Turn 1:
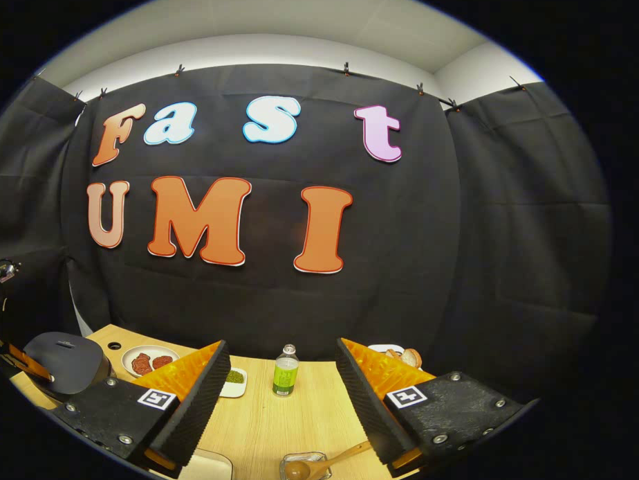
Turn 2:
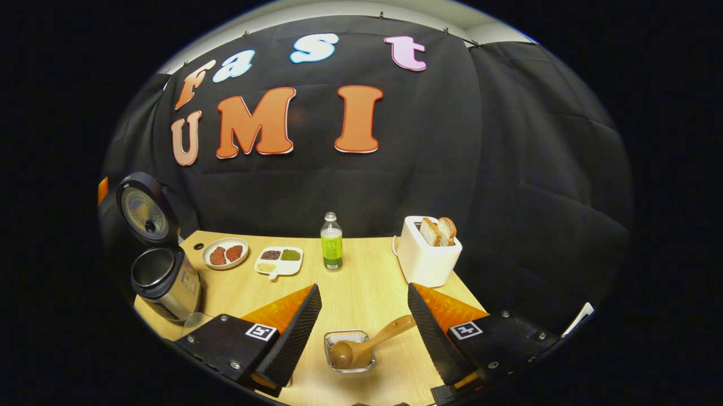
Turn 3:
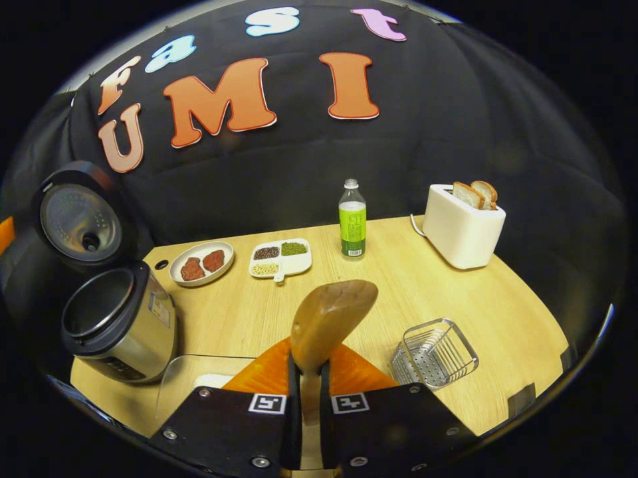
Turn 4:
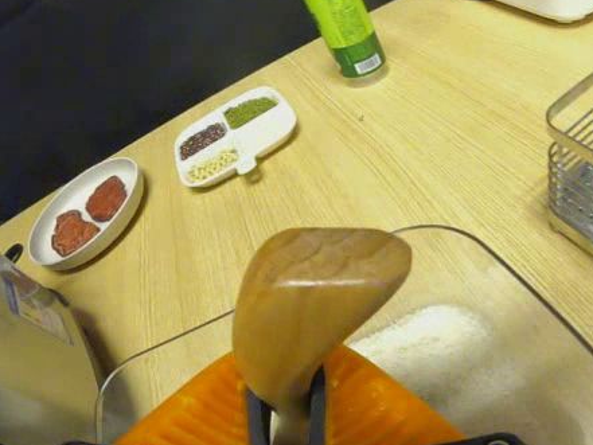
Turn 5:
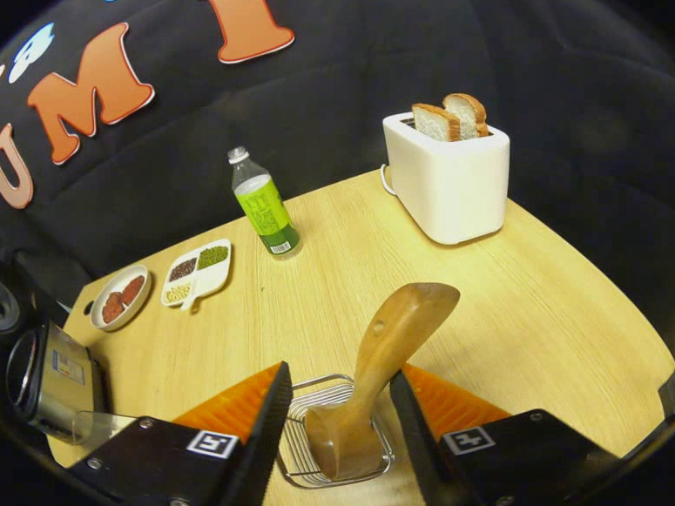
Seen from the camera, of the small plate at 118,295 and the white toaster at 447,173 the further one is the small plate.
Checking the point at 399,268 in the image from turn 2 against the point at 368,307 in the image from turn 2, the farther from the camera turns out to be the point at 399,268 in the image from turn 2.
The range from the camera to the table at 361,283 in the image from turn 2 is 482 mm.
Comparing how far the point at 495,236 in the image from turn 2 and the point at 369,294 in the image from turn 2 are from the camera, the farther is the point at 495,236 in the image from turn 2.
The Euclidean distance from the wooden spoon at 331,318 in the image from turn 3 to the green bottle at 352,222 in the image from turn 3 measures 391 mm.
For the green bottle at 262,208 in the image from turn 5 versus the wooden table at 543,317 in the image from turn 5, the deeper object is the green bottle.
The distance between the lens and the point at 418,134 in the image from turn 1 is 800 mm.
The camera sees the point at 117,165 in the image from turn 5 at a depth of 473 mm.
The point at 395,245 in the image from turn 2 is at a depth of 682 mm.
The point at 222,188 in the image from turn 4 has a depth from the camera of 477 mm.
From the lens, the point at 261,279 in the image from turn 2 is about 456 mm away.
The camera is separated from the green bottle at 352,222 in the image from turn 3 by 460 mm.
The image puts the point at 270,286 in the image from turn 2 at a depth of 434 mm.
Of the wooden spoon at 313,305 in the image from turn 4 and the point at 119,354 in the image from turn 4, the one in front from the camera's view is the wooden spoon at 313,305 in the image from turn 4.
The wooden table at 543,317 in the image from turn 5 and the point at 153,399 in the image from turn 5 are 518 mm apart.
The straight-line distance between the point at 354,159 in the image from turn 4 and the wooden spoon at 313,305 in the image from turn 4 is 336 mm.
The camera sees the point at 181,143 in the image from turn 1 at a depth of 589 mm.
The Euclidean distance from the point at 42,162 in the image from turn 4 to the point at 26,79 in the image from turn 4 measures 176 mm.
